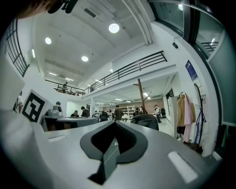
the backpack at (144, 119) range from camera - 0.5 m.
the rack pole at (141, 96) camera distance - 0.7 m.
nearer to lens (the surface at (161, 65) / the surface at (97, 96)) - The surface at (161, 65).
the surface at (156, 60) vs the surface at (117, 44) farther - The surface at (117, 44).
